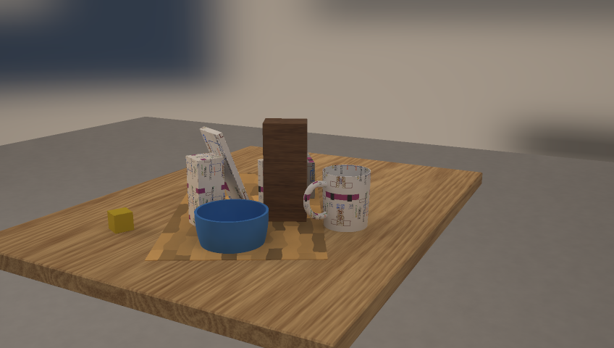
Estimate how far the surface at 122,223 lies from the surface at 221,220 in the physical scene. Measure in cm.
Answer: roughly 15.9 centimetres
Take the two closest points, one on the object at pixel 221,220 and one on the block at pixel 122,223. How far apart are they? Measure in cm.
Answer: roughly 11.9 centimetres
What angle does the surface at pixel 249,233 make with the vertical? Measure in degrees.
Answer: roughly 6 degrees
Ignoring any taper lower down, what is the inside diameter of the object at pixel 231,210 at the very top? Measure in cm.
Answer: roughly 10.4 centimetres
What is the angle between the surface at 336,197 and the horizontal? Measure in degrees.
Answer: roughly 88 degrees
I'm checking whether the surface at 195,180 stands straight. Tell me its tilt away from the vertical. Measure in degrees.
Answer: roughly 0 degrees
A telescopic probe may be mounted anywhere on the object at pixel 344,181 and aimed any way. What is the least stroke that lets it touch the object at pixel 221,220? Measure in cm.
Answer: roughly 6.0 centimetres
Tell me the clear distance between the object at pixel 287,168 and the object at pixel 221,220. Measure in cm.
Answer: roughly 4.3 centimetres
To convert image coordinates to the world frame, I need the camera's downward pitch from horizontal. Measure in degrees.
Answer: roughly 15 degrees
